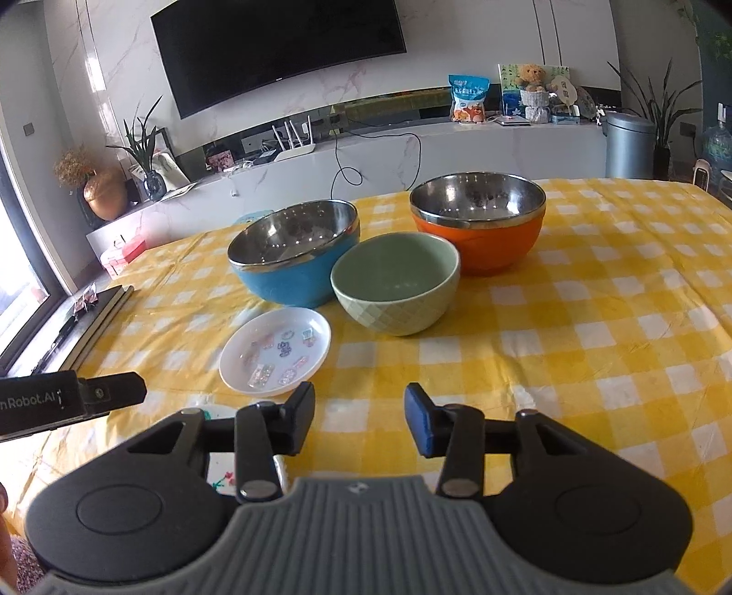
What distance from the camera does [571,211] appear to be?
367 mm

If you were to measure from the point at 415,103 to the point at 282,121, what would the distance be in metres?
0.675

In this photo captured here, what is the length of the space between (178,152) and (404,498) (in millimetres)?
2163

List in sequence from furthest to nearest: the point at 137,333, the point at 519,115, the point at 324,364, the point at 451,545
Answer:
the point at 519,115 > the point at 137,333 > the point at 324,364 > the point at 451,545

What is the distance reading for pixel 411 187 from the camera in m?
1.452

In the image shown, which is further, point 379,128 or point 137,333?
point 379,128

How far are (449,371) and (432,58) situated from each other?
5.286 ft

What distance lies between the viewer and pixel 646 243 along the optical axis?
0.284 metres

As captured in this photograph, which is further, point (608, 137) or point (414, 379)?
point (608, 137)

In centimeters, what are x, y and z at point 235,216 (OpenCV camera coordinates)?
(-63.4, -47.0, 162.0)

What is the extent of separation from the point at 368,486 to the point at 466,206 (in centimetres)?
31.4

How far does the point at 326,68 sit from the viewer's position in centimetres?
134.6

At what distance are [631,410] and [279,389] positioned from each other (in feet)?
0.790

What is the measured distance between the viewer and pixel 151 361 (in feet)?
1.013

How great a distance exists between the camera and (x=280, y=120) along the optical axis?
153.2 centimetres

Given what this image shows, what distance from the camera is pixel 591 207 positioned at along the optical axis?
367mm

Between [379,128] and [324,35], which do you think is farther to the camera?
[379,128]

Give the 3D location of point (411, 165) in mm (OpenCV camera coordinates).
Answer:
(221, -622, 1391)

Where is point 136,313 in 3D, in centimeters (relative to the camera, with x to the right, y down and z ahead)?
(-31.2, 0.6, 40.5)

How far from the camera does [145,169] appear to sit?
155.0cm

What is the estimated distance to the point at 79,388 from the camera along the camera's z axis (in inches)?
4.30

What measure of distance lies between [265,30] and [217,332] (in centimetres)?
157.1

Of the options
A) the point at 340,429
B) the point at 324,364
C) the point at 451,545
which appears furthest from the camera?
the point at 324,364
